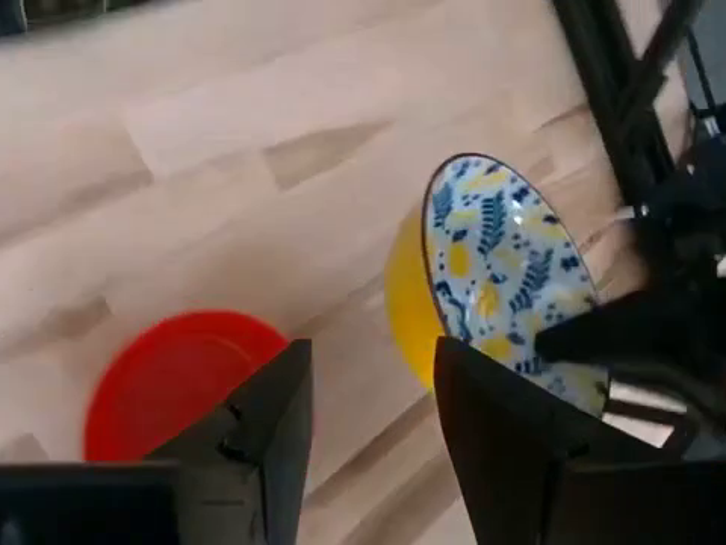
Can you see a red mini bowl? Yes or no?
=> yes
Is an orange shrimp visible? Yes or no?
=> no
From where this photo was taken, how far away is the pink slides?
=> I can't tell, because I don't see any pink slides.
